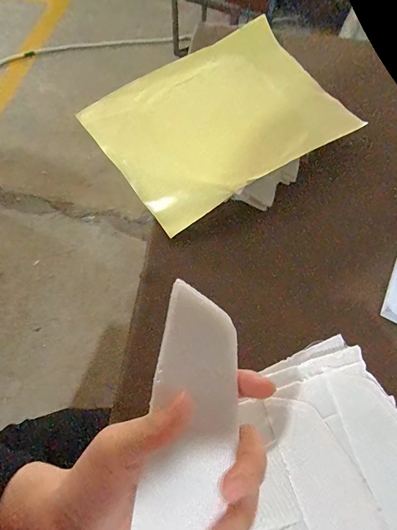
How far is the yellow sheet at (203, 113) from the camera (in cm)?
46.9
